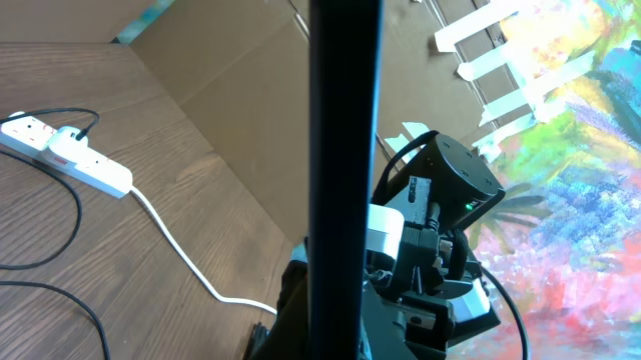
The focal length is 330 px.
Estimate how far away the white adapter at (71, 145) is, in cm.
54.0
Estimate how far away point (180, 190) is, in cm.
78.3
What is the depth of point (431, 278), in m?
0.260
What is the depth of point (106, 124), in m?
0.691
